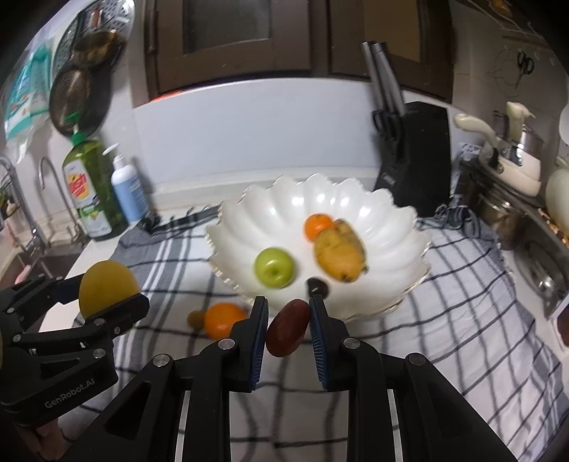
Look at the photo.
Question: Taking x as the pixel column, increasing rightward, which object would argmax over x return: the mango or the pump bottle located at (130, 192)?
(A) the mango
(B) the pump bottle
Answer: A

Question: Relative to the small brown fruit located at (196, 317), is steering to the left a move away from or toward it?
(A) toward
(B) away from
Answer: A

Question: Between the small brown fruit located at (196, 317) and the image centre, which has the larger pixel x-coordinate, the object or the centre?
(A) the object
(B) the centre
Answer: B

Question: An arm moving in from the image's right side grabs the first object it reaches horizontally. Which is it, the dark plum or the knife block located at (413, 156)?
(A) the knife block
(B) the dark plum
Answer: A

